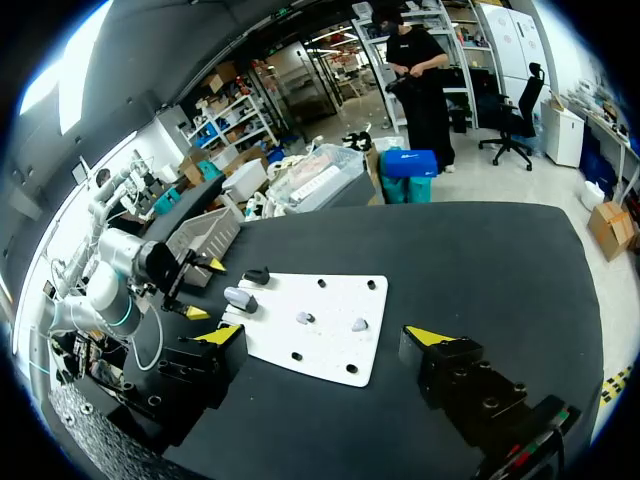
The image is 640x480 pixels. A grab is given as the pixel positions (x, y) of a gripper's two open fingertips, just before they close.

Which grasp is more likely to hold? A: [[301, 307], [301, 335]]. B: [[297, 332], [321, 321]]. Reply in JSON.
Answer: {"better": "A", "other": "slips"}

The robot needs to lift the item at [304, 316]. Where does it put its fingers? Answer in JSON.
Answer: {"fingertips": [[306, 310], [307, 330]]}

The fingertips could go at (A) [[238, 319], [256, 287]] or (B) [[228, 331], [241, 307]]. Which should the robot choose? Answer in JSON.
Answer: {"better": "A", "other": "finger_hits_object"}

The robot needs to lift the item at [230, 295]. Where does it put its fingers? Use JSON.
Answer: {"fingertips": [[238, 314], [249, 291]]}

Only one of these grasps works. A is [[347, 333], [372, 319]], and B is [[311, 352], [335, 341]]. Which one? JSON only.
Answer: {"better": "A", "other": "misses"}

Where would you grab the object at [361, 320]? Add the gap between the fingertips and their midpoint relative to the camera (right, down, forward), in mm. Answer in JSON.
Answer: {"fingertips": [[355, 317], [363, 339]], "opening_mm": 34, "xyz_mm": [45, 99, 255]}

